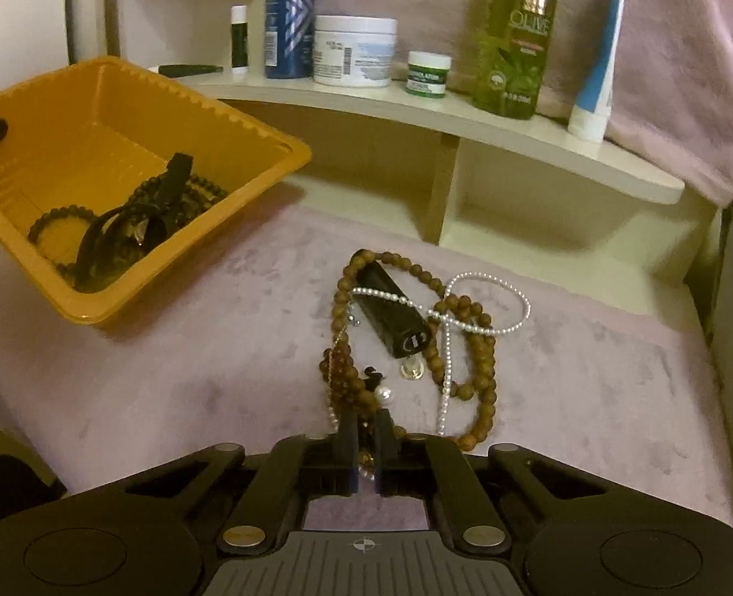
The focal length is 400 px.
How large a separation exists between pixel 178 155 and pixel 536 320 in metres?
0.260

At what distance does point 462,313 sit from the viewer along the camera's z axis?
0.756 ft

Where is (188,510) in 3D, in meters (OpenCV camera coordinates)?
(-0.030, 0.036, 0.058)

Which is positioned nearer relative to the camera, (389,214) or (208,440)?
(208,440)

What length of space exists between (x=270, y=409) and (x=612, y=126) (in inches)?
11.95

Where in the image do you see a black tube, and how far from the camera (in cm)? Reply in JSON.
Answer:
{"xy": [390, 318], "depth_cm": 21.2}

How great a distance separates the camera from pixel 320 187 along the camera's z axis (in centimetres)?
36.4

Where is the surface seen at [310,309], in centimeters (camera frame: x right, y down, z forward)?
(-3.2, 0.6, 23.1)

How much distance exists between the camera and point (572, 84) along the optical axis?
250 millimetres

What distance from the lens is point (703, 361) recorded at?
219 millimetres

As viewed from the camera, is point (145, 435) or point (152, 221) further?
point (152, 221)

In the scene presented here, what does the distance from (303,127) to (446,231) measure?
0.189 meters

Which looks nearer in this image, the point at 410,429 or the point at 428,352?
the point at 410,429

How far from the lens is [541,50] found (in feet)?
0.724

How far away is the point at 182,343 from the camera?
0.666 feet

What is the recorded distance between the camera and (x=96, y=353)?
19.0 centimetres

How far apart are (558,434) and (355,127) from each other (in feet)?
1.034

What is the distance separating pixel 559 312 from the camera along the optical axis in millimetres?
244
